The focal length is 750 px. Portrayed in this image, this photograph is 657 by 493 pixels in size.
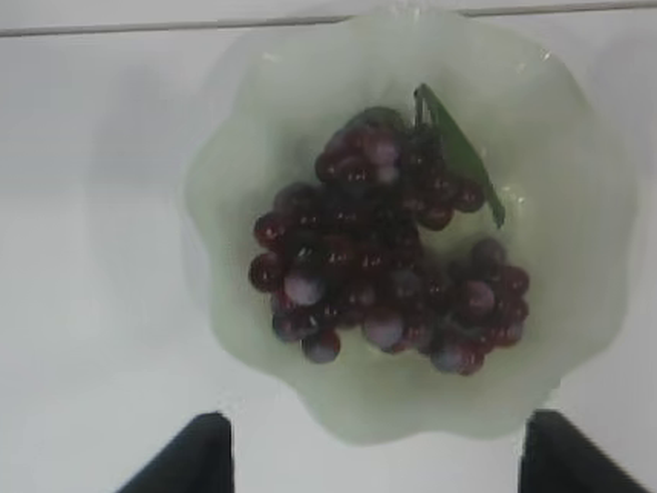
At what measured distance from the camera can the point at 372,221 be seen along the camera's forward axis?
35.8 centimetres

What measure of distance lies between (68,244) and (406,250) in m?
0.180

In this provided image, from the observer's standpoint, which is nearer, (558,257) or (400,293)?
(400,293)

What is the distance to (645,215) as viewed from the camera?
16.58 inches

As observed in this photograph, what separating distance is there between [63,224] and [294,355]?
5.50 inches

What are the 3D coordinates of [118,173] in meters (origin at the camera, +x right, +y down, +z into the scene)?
(-0.112, -0.039, 0.411)

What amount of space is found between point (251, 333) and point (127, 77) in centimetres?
15.6

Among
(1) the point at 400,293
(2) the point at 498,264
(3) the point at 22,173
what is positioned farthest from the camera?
(3) the point at 22,173

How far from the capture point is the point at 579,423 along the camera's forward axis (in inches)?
15.66

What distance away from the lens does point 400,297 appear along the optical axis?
1.084 feet

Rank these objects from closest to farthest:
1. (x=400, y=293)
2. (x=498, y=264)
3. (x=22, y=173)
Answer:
(x=400, y=293), (x=498, y=264), (x=22, y=173)

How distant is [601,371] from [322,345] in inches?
6.43

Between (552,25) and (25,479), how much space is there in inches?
14.81

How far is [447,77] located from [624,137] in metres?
0.113

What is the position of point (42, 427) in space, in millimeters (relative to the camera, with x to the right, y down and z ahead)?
(-144, 91, 387)

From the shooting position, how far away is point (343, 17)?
0.433 meters

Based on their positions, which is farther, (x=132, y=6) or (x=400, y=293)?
(x=132, y=6)

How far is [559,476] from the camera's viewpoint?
0.098 meters

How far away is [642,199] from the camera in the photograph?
16.65 inches

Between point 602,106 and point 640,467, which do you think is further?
point 602,106

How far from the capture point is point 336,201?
0.355m

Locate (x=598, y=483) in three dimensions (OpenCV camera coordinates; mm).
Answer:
(33, 29, 92)

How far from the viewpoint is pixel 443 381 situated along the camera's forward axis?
1.303ft
